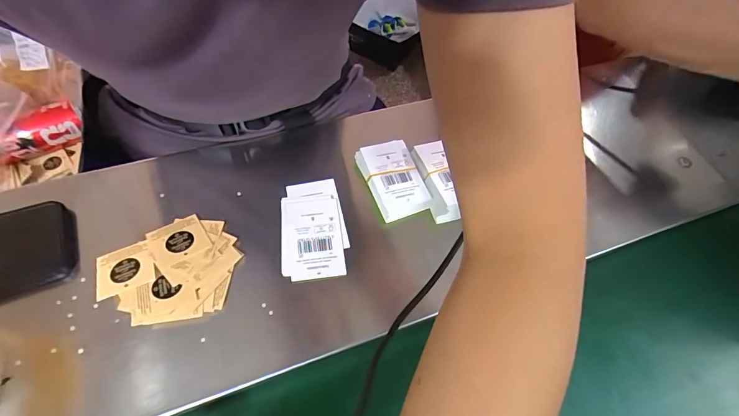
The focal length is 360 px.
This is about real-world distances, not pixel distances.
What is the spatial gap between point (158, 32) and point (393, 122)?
99.2cm

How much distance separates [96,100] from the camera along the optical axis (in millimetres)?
419

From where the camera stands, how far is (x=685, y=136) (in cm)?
50.0

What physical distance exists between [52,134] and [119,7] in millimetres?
416

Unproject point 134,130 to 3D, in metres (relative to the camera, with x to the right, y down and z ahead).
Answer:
(-0.264, -0.087, 0.409)

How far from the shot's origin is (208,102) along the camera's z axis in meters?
0.327

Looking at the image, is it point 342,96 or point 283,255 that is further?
point 342,96

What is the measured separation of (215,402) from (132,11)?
282 millimetres

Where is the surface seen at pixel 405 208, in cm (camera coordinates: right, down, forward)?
(3.5, 0.0, 35.3)

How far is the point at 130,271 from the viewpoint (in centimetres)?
30.2

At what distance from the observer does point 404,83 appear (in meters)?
1.492

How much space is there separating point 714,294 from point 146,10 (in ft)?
2.969

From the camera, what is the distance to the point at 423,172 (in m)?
0.366

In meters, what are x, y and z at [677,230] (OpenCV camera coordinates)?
(0.604, 0.043, 0.714)

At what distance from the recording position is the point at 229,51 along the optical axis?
0.754 feet

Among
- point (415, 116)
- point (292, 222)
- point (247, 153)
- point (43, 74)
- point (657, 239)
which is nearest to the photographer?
point (292, 222)

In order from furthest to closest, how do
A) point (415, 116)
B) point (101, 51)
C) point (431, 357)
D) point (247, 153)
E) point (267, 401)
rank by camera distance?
1. point (415, 116)
2. point (247, 153)
3. point (267, 401)
4. point (101, 51)
5. point (431, 357)

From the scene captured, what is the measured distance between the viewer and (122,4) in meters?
0.184

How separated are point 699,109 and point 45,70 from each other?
2.845 feet

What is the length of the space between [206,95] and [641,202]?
0.612 meters

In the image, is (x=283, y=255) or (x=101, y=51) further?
(x=283, y=255)

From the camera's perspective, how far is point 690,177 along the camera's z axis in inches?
19.36

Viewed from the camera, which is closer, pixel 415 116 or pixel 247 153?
pixel 247 153
